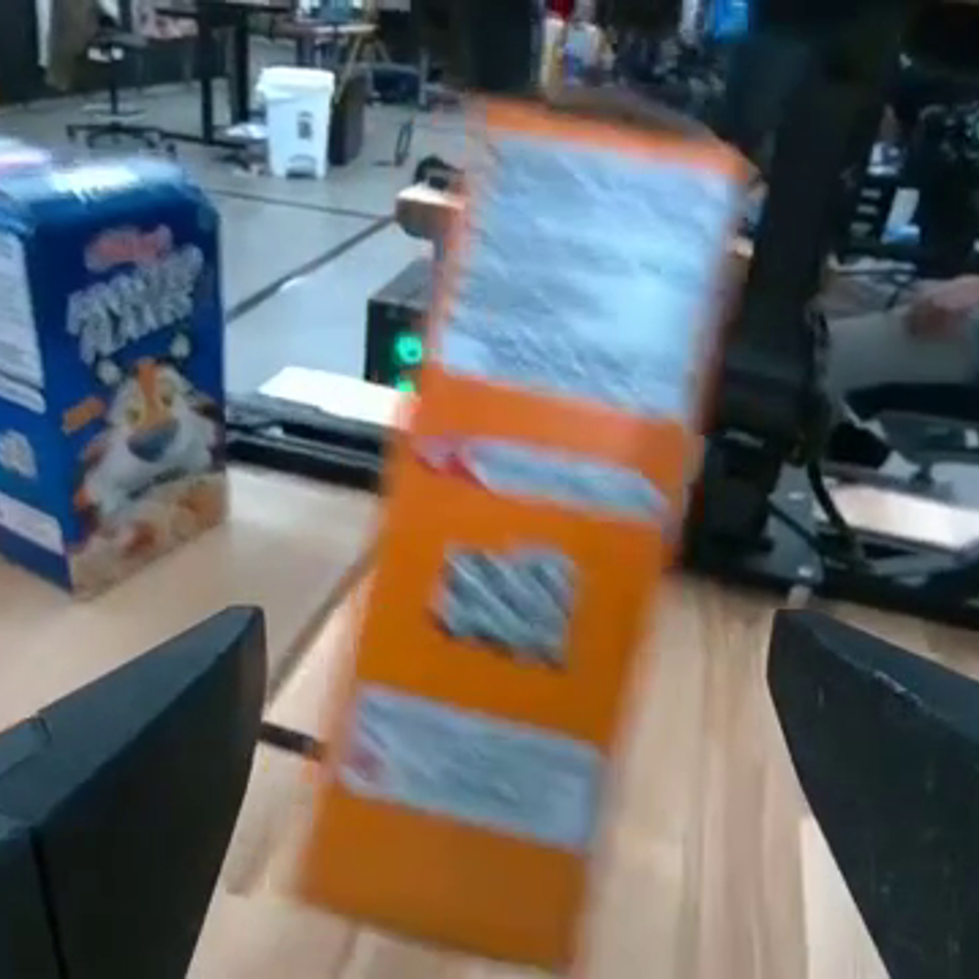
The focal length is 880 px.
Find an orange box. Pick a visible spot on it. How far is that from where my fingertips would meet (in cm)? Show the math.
Where the fingertips would meet: at (530, 651), depth ≈ 11.0 cm
Orange box: at (542, 460), depth ≈ 12.3 cm
Forward = object depth − fingertip depth = 12.3 − 11.0 = 1.3 cm
Right of the fingertips ≈ 0.3 cm
Down from the fingertips ≈ -2.4 cm
Straight-line distance = √(forward² + right² + down²) = √(1.3² + 0.3² + (-2.4)²) = 2.7 cm
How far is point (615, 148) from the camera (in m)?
0.12
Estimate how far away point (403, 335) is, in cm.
220.4
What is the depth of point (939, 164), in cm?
159.8
